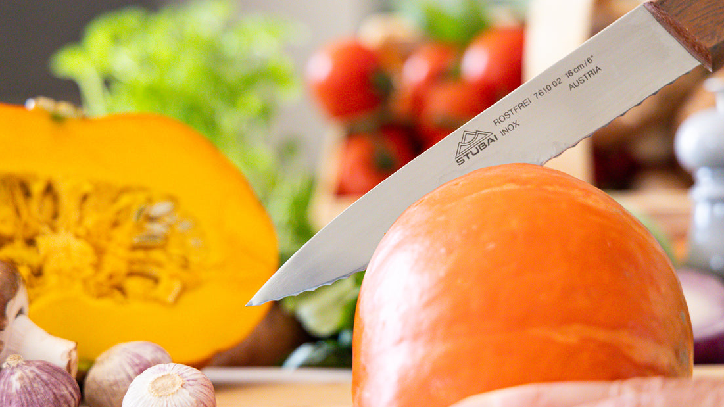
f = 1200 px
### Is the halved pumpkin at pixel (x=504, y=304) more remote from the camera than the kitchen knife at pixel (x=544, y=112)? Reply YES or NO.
NO

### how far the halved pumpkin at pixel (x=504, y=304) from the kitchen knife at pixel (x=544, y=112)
It's about 11.2 centimetres.

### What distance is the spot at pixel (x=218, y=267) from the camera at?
Roughly 46.1 centimetres.

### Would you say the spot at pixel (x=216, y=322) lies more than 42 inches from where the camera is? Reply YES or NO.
NO

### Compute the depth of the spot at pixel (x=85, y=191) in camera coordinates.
46.0 centimetres from the camera.

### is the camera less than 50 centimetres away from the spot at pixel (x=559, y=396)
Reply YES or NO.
YES

